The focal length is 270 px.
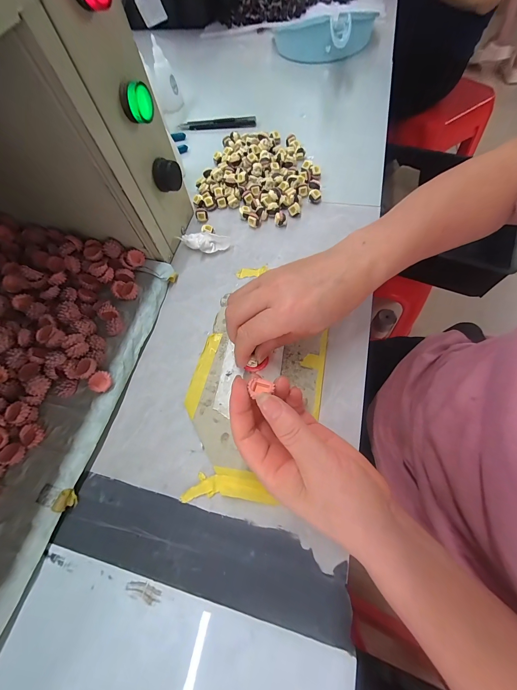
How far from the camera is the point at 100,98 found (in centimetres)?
21.2

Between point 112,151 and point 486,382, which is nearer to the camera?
point 112,151

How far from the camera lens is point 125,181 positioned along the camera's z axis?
25.1 cm

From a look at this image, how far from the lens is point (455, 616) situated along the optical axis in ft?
0.55

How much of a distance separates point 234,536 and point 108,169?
32.4cm

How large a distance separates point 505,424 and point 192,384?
267 millimetres

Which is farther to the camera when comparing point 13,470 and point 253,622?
point 13,470

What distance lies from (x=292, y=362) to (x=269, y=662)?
0.22 m

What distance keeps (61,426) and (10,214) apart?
262 millimetres

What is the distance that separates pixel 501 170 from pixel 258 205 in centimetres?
24.8

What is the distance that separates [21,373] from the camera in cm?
26.2

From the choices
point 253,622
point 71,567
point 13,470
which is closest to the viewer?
point 253,622

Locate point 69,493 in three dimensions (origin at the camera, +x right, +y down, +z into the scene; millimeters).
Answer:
(-161, 127, 230)

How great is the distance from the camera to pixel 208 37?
64.0 cm

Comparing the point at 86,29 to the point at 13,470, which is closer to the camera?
the point at 86,29

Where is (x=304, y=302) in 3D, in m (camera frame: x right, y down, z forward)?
(0.035, -0.033, 0.208)

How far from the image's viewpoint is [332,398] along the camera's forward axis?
0.26 metres

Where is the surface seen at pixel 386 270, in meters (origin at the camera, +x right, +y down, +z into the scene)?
(0.105, -0.061, 0.221)

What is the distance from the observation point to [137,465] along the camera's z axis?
0.814 ft

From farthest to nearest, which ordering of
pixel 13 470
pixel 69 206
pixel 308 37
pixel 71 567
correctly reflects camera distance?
pixel 308 37
pixel 69 206
pixel 13 470
pixel 71 567

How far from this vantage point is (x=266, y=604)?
195mm

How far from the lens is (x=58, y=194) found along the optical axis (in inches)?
10.77

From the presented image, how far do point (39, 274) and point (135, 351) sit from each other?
0.14 m
